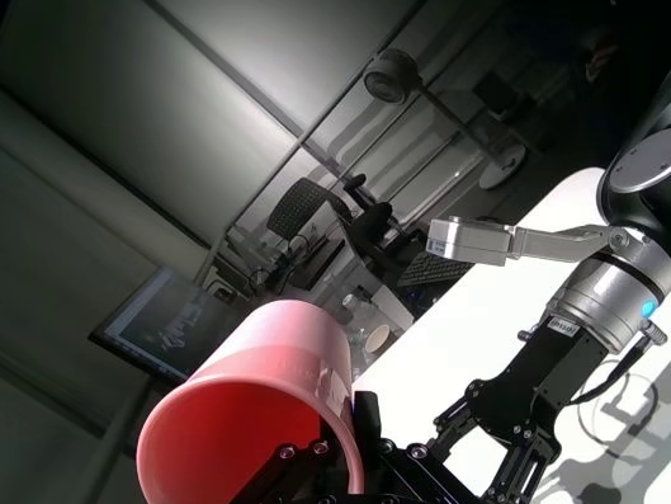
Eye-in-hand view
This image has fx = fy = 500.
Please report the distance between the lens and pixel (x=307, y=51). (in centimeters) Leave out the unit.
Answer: 302.7
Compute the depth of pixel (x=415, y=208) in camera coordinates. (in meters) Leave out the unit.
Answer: 3.430
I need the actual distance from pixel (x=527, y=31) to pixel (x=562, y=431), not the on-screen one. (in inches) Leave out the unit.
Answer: 72.5
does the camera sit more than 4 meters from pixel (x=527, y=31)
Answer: nope
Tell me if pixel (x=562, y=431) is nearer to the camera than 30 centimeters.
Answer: nope
